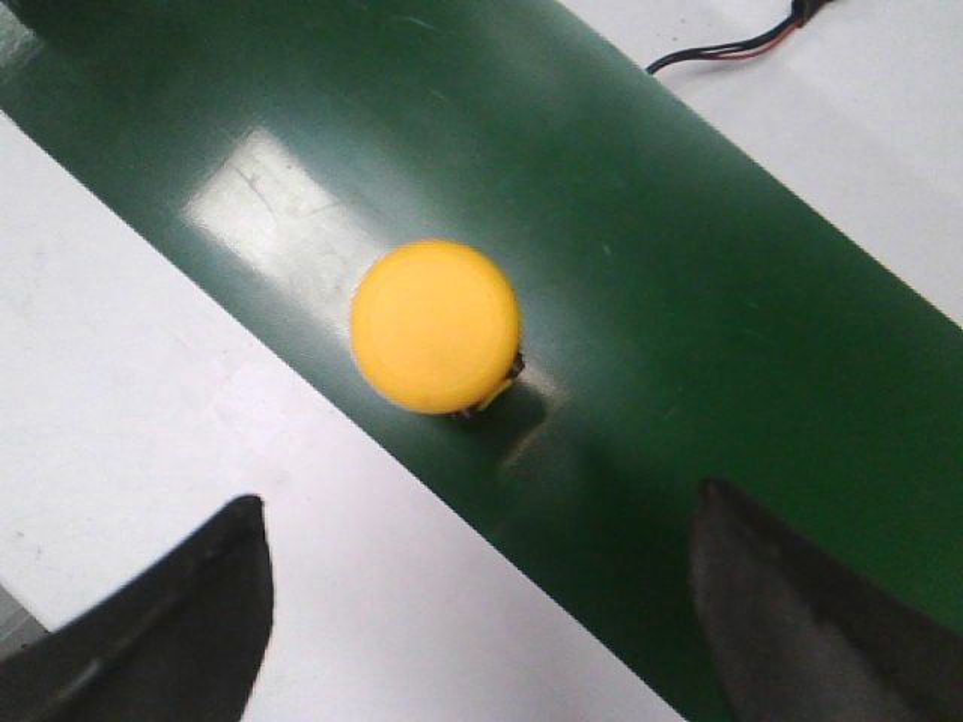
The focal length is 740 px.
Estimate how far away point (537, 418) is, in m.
0.23
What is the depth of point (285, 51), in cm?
24.9
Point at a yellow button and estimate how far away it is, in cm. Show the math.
Location: (437, 316)
Edges: (437, 239), (437, 412)
Size in pixels = 412 - 239 = 173 px
Actual size ~ 3.0 cm
Distance from the camera = focal length * actual size / size in pixels = 740 * 3.0 / 173 = 12.8 cm
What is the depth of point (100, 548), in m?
0.30
